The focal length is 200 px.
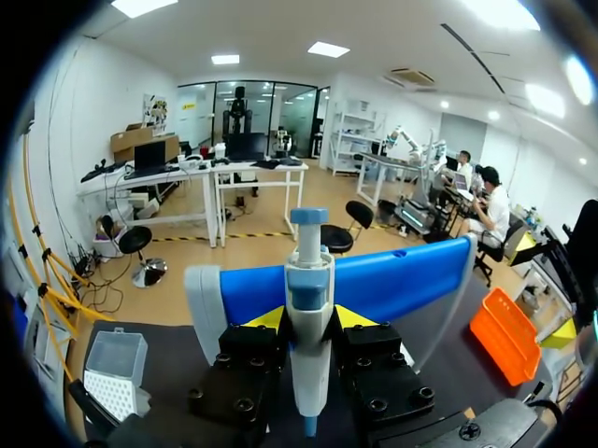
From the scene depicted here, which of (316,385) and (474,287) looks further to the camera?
(474,287)

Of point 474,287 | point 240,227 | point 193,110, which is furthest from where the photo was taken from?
point 193,110

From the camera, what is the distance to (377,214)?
256.1 centimetres

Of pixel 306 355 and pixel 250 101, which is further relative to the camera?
pixel 250 101

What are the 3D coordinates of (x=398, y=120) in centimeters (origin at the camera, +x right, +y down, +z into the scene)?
(237.2, -295.9, 422.5)

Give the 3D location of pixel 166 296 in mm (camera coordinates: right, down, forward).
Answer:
(-1062, 476, 1158)

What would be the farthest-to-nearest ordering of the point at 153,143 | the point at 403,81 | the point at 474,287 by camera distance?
the point at 403,81, the point at 153,143, the point at 474,287

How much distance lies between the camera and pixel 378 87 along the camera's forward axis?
11.986 feet

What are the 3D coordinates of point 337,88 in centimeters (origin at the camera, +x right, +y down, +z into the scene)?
(66.6, -328.1, 357.6)

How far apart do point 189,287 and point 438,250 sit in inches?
7.90

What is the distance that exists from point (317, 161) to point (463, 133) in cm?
448.2

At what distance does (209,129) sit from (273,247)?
4605 millimetres

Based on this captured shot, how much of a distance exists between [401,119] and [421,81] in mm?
1607

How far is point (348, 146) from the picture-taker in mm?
4142

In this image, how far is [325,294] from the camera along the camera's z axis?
0.303 ft

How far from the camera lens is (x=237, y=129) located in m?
2.406

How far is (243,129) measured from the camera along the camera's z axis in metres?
2.545

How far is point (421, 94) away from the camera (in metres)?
3.190

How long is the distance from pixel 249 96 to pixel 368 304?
577.2cm

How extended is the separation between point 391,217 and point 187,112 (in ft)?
18.274

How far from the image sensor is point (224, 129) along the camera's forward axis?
235.3 cm

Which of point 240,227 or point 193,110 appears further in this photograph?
point 193,110

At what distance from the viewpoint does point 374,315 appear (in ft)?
0.479
